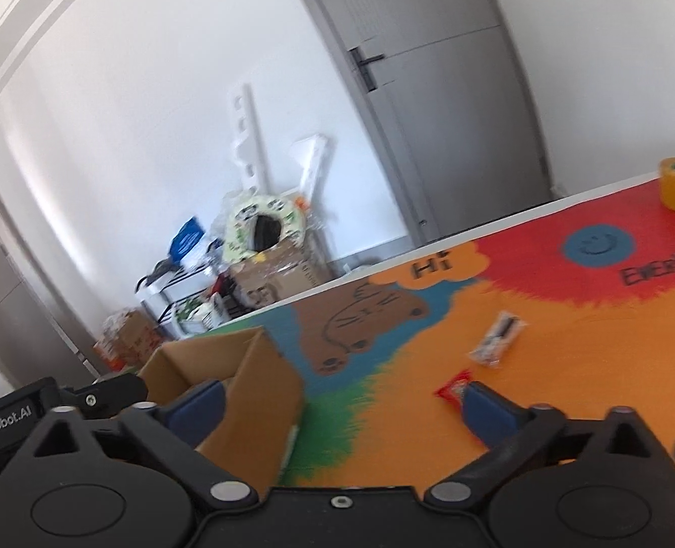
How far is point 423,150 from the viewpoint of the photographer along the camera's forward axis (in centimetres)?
175.8

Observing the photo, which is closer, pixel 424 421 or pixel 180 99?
pixel 424 421

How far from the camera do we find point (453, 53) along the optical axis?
149.9 cm

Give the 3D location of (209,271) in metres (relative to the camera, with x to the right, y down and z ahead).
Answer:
(-0.633, -0.014, 1.793)

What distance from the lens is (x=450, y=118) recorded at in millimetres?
1664

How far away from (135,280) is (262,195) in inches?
50.35

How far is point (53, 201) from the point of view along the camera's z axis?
6.537ft

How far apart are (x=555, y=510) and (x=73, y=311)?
3005 mm

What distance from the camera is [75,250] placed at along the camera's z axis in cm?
218.3

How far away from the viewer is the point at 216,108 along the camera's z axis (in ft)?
5.59

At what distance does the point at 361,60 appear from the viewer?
1.56 metres

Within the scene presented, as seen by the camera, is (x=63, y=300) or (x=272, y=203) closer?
(x=272, y=203)

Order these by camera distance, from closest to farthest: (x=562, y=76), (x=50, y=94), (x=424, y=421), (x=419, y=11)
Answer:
(x=424, y=421) → (x=562, y=76) → (x=419, y=11) → (x=50, y=94)

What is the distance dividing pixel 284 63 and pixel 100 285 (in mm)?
1941

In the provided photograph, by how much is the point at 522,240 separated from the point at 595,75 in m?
1.01

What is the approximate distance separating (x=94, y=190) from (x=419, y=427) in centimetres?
238.8

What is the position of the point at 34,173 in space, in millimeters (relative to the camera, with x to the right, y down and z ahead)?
(-2079, -726, 1886)

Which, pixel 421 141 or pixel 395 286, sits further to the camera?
pixel 421 141

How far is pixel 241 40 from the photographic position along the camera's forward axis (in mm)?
1526

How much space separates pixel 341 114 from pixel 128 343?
76.22 inches

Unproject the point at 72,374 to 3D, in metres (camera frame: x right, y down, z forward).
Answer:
(-2.022, 0.731, 2.258)

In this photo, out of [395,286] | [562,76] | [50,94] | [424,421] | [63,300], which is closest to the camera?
[424,421]

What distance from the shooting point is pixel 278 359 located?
0.32 meters
